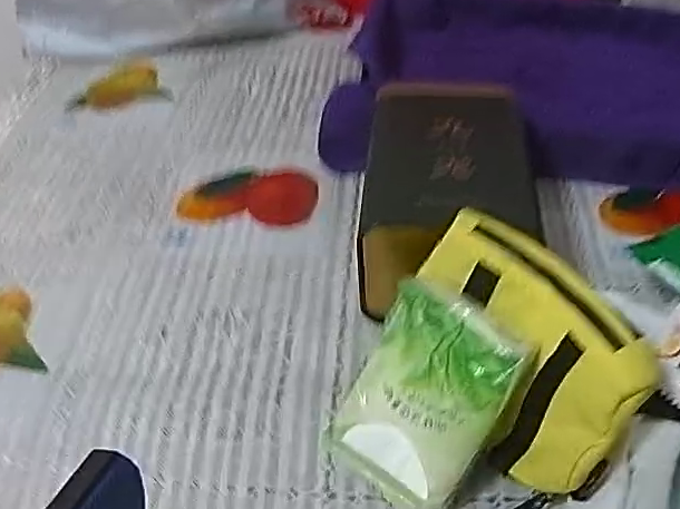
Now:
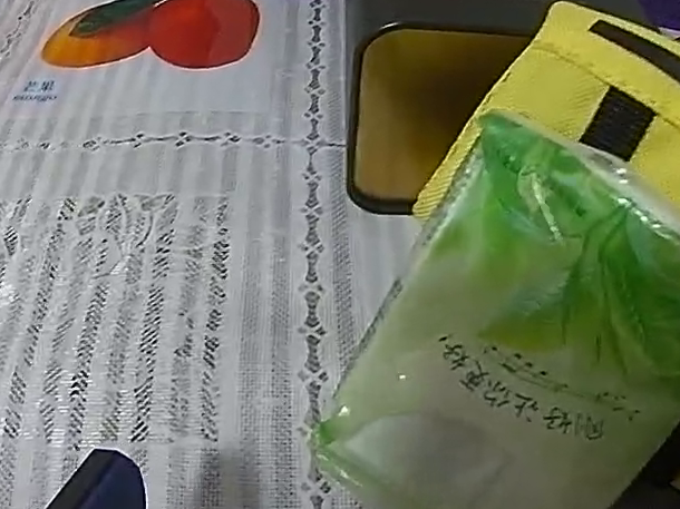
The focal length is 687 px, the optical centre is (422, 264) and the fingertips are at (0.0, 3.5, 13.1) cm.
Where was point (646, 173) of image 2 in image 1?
[492, 307]
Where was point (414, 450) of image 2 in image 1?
[370, 443]
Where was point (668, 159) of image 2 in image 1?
[505, 299]
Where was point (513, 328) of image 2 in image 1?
[411, 380]
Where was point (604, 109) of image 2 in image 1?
[474, 274]
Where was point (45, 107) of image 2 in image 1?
[181, 248]
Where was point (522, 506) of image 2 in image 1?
[419, 471]
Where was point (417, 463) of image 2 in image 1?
[372, 450]
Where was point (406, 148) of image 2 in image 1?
[392, 286]
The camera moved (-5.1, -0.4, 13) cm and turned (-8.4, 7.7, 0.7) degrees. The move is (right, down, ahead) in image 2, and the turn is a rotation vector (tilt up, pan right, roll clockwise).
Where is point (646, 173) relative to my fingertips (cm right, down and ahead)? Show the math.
Same point in image 1: (492, 307)
Lens distortion: small
Without the rotation = (492, 307) rotated by (8.4, -7.7, -0.7) degrees = (399, 206)
Shift in x = 399 − 646 = -247 px
Pixels from centre = 399 − 422 = -23 px
Depth = (focal length × move right − pixels from centre × move ahead) / shift = (687 × (-5.1) − (-23) × 13) / (-247) = (-3503.7 − (-299)) / (-247) = -3204.7 / (-247) = 13.0 cm
Right of the camera ≈ 4.4 cm
Down from the camera ≈ -1.8 cm
Offset = (right, down, depth) − fingertips = (4.4, -1.8, 13.0) − (0.0, 3.5, 13.1) = (4.4, -5.3, -0.1) cm
Is that point where the fingertips would close? no
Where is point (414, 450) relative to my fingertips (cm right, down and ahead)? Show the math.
Same point in image 1: (370, 443)
Lens distortion: small
Without the rotation = (370, 443) rotated by (8.4, -7.7, -0.7) degrees = (280, 342)
Shift in x = 280 − 414 = -134 px
Pixels from centre = 280 − 422 = -142 px
Depth = (focal length × move right − pixels from centre × move ahead) / shift = (687 × (-5.1) − (-142) × 13) / (-134) = (-3503.7 − (-1846)) / (-134) = -1657.7 / (-134) = 12.4 cm
Right of the camera = (x − centre x) × depth / focal length = (414 − 422) × 12.4 / 687 = -0.1 cm
Down from the camera = (y − centre y) × depth / focal length = (450 − 264) × 12.4 / 687 = 3.4 cm
Offset = (right, down, depth) − fingertips = (-0.1, 3.4, 12.4) − (0.0, 3.5, 13.1) = (-0.1, -0.1, -0.7) cm
Is that point where the fingertips would close? yes
